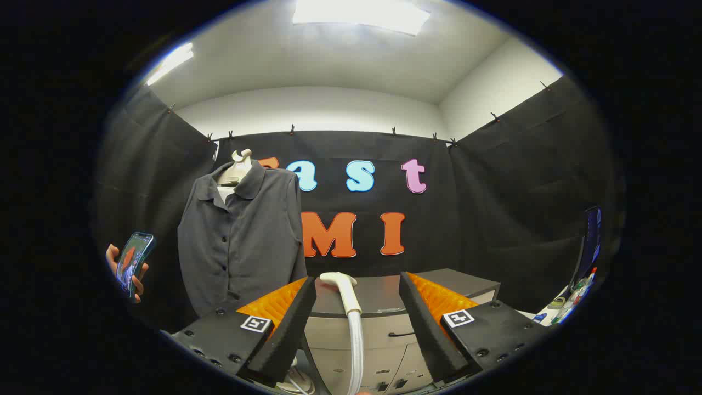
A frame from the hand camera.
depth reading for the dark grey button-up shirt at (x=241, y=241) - 418 mm.
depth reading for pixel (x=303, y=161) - 1209 mm.
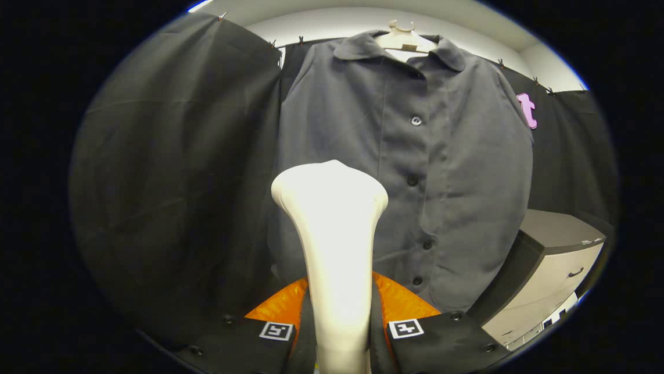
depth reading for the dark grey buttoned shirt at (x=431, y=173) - 246 mm.
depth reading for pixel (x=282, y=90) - 1094 mm.
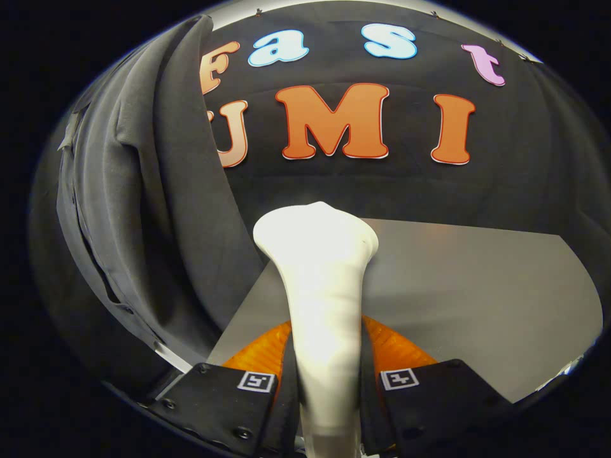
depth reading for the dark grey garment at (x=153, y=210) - 108 mm.
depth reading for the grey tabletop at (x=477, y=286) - 152 mm.
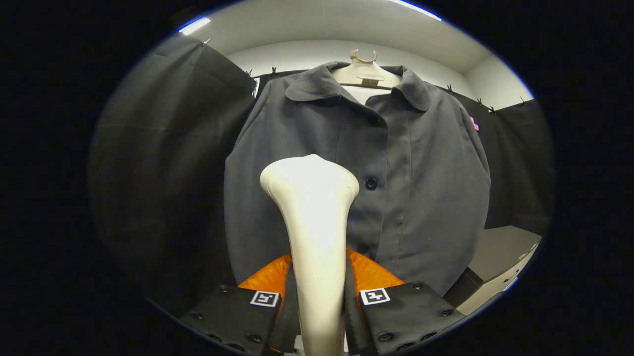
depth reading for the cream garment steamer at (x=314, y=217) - 115 mm.
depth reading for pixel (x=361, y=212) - 196 mm.
